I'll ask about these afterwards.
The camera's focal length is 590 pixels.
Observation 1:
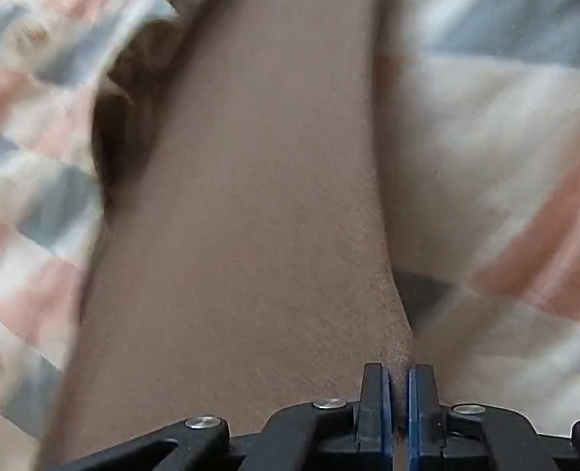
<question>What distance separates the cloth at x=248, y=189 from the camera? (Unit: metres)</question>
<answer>around 0.215 m</answer>
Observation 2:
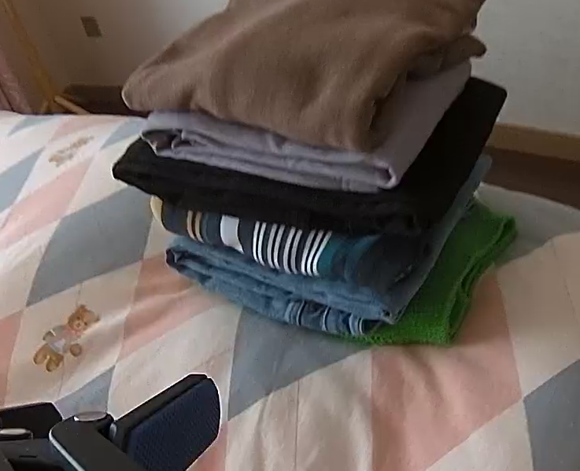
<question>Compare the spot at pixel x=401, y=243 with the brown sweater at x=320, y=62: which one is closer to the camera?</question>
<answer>the brown sweater at x=320, y=62</answer>
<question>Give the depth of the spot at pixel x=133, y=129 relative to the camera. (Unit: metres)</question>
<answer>around 0.805 m</answer>
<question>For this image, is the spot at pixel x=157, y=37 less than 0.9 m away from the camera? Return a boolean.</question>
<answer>false</answer>
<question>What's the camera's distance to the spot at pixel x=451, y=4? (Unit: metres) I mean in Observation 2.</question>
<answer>around 0.409 m</answer>
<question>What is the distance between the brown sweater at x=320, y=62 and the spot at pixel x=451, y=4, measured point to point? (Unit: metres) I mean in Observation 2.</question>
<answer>around 0.116 m</answer>
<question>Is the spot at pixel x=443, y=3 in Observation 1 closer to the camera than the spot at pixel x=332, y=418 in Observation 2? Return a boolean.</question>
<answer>true</answer>
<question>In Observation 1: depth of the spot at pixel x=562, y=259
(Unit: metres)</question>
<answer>around 0.161 m</answer>
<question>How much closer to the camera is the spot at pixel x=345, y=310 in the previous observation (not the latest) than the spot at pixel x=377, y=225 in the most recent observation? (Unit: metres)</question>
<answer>0.247 m</answer>
